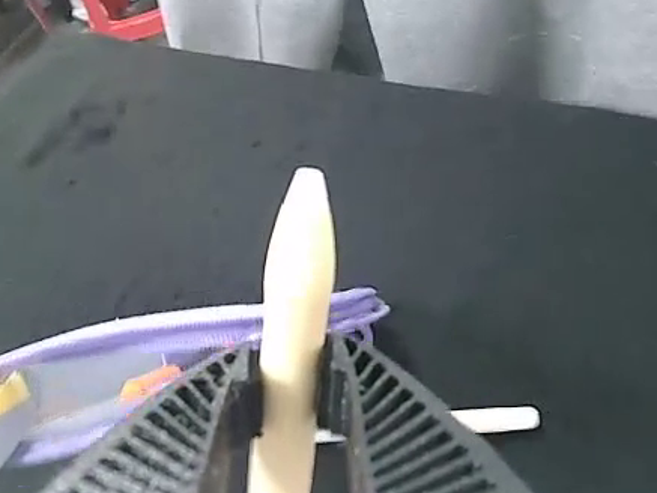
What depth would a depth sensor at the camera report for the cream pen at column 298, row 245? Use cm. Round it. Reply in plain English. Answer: In camera coordinates, the cream pen at column 298, row 245 has a depth of 12 cm.
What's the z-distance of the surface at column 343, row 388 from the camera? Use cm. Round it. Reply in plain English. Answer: Along the camera's viewing axis, the surface at column 343, row 388 is 12 cm out.
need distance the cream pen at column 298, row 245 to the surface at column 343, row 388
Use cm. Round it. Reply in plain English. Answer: From the cream pen at column 298, row 245 to the surface at column 343, row 388 it is 3 cm.
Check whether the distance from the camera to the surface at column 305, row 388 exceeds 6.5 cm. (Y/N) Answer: Y
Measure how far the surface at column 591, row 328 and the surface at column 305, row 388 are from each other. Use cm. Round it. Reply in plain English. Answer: Going straight from the surface at column 591, row 328 to the surface at column 305, row 388 covers 29 cm.
